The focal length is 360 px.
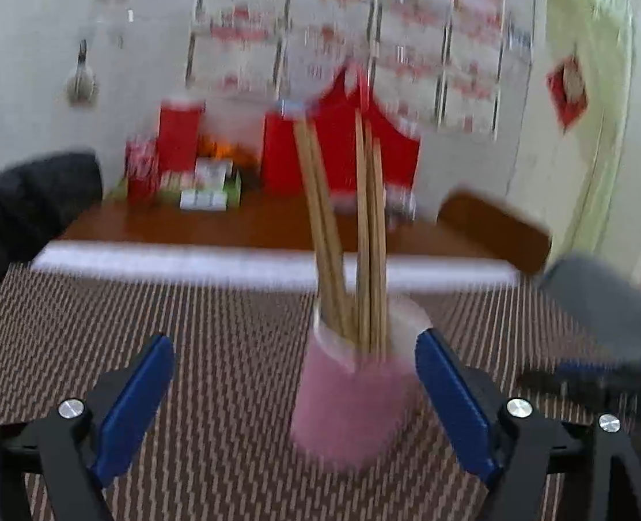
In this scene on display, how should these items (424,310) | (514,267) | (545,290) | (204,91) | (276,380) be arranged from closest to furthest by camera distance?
(276,380), (424,310), (545,290), (514,267), (204,91)

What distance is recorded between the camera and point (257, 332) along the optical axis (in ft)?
1.215

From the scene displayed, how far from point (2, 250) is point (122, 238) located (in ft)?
0.727

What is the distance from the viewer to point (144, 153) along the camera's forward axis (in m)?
0.637

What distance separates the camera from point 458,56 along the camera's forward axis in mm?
1019

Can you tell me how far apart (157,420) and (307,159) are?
230 millimetres

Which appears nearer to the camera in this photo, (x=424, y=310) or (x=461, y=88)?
(x=424, y=310)

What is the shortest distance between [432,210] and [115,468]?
1.292 meters

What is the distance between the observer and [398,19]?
0.918 metres

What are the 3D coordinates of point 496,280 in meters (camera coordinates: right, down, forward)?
(0.334, 0.041, 0.614)

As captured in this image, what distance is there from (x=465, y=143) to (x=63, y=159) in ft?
4.097

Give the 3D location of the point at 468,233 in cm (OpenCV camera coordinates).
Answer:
(43.0, -7.4, 96.3)

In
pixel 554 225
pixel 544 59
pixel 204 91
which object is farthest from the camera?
pixel 554 225

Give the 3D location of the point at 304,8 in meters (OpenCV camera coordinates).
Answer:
(-0.033, -0.730, 0.845)

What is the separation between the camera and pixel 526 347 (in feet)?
1.376

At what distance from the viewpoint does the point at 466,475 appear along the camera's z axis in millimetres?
238

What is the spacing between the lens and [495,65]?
1.067 m

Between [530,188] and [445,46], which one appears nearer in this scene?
[445,46]

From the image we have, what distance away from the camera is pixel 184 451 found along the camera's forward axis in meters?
0.220

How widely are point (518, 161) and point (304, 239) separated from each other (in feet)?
3.773

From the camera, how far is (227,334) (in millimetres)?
356

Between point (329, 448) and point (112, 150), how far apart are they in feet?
3.348

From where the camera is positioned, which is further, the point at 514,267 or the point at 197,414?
the point at 514,267
